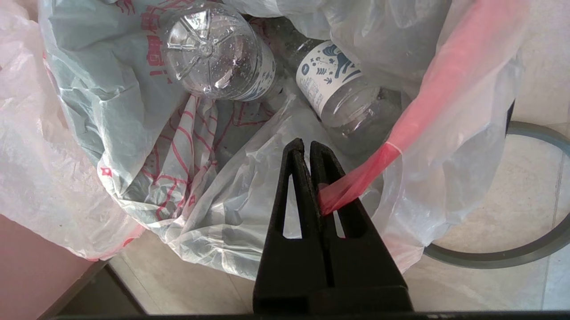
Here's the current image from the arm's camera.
the surface at (223, 225) range from camera: 0.205 m.
far object the surface at (434, 284) vs the surface at (234, 234): The surface at (434, 284).
the surface at (551, 146) depth estimate: 0.357 m.
Euclidean distance the surface at (234, 234) to the surface at (223, 225): 0.011 m.
deeper object, the surface at (91, 59) vs the surface at (191, 294): The surface at (191, 294).
viewer distance to the surface at (60, 178): 0.404 m.
